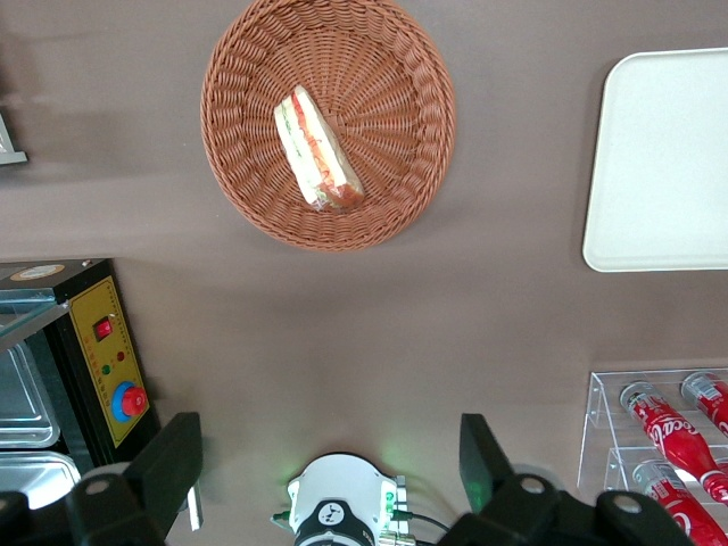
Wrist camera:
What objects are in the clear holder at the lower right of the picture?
They are red Coca-Cola bottles.
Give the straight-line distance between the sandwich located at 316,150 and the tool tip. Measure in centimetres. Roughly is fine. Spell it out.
Thirty-seven centimetres
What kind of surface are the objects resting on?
A plain grayish-brown surface
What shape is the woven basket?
The woven basket is round.
